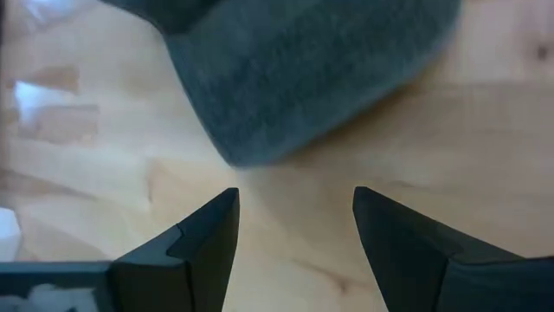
1. You're looking through the wrist camera. How would you move to aim straight at the grey cloth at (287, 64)? No need to be exact.
left: 0 cm / up: 5 cm
2. How far in front of the end effector tip, along its axis, is the grey cloth? No need to be exact.
6 cm
